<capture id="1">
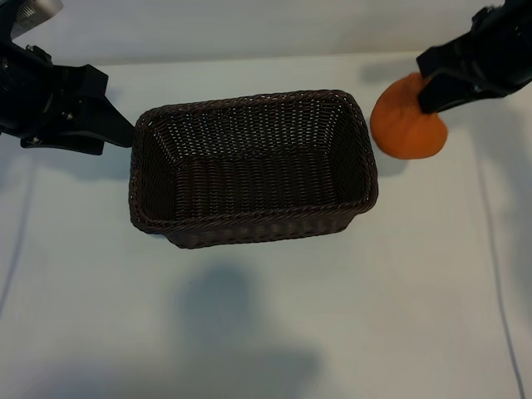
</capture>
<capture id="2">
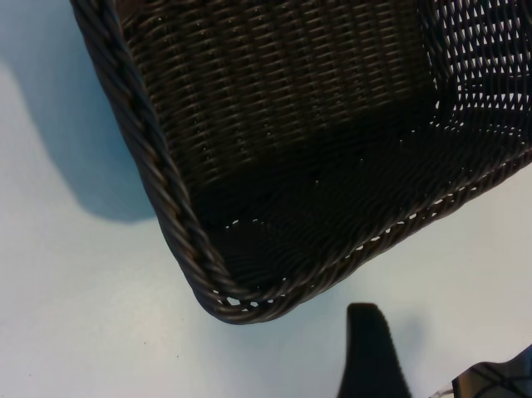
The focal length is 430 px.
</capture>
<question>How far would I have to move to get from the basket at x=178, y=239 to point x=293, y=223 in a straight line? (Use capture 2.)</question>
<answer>9.9 centimeters</answer>
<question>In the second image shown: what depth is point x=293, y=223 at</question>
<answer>27.9 centimeters</answer>
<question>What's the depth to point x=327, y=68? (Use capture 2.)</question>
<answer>33.9 centimeters</answer>
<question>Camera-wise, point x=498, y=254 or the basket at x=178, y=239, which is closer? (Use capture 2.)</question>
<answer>The basket at x=178, y=239</answer>
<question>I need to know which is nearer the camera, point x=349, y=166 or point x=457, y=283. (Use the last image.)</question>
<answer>Point x=349, y=166</answer>
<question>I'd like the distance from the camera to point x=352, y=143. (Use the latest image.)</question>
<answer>35.4 centimeters</answer>
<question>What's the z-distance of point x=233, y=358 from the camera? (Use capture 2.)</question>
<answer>33.1 centimeters</answer>
